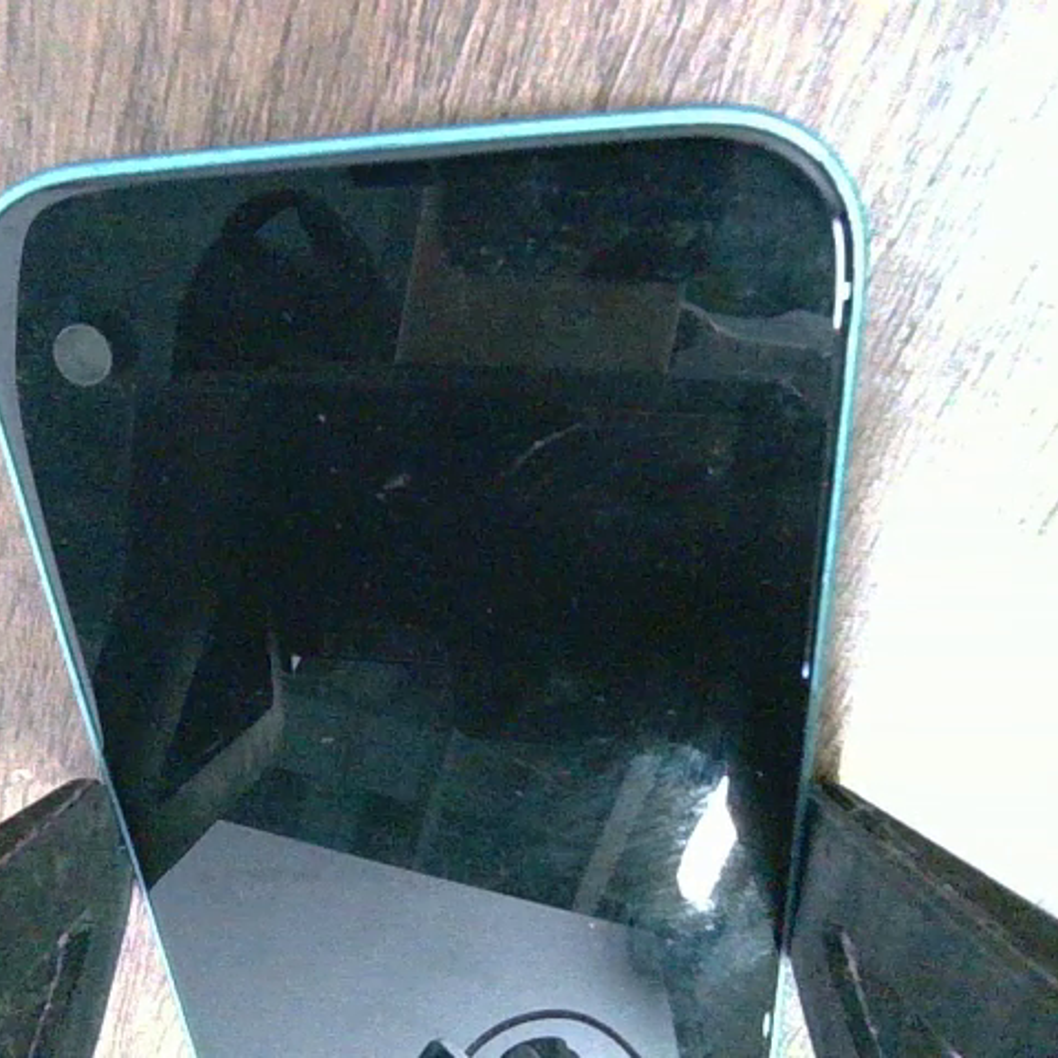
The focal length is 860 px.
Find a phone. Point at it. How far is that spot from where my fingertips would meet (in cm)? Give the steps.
Where the fingertips would meet: at (457, 839), depth ≈ 9.5 cm
Phone: at (426, 446), depth ≈ 7.5 cm
Forward = object depth − fingertip depth = 7.5 − 9.5 = -2.0 cm
Right of the fingertips ≈ -0.3 cm
Down from the fingertips ≈ -4.2 cm
Straight-line distance = √(forward² + right² + down²) = √((-2.0)² + (-0.3)² + (-4.2)²) = 4.7 cm
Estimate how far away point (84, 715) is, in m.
0.092
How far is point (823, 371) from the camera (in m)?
0.070
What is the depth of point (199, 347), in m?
0.074
